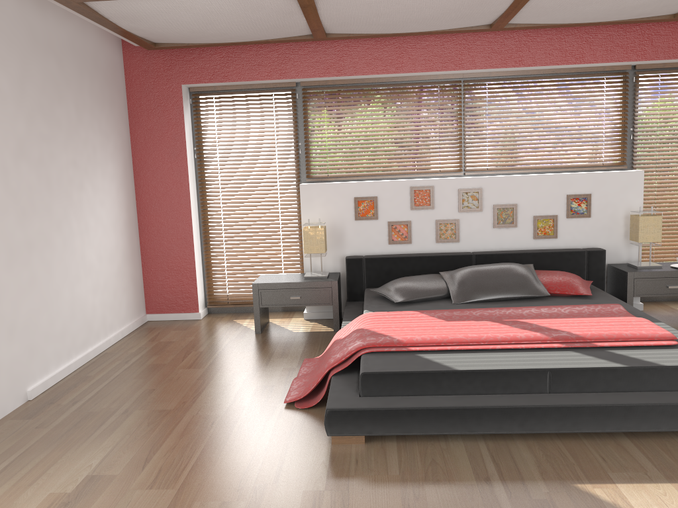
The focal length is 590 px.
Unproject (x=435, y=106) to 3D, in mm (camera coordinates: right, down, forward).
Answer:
(860, -1306, 5204)

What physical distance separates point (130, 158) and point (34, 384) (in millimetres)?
2281

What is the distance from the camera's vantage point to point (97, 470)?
8.76ft

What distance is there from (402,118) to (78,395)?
11.2ft

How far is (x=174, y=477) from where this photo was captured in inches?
101

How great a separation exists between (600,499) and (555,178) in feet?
10.6

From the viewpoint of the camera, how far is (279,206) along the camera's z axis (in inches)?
212

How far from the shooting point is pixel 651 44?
15.9ft

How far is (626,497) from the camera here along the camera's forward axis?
2283 millimetres

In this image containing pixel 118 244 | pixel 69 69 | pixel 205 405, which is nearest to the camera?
pixel 205 405

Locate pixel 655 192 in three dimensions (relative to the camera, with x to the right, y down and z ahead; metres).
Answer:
(2.81, -0.54, 5.21)

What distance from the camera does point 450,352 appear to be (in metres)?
3.16

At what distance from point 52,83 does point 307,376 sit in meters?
2.60

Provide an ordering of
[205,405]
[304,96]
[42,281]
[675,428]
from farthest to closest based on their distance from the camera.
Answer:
[304,96], [42,281], [205,405], [675,428]

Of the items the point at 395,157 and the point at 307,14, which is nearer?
the point at 307,14

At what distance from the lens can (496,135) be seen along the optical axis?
5.26 m

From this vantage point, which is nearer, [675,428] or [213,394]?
[675,428]

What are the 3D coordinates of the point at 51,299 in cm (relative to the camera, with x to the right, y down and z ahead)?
(-189, 30, 386)

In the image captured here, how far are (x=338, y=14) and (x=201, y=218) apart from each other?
7.71 ft

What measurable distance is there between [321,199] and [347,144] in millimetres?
590

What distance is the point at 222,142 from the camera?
5.33 meters

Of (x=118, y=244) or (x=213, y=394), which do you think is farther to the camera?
(x=118, y=244)

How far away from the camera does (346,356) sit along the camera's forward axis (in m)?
3.25
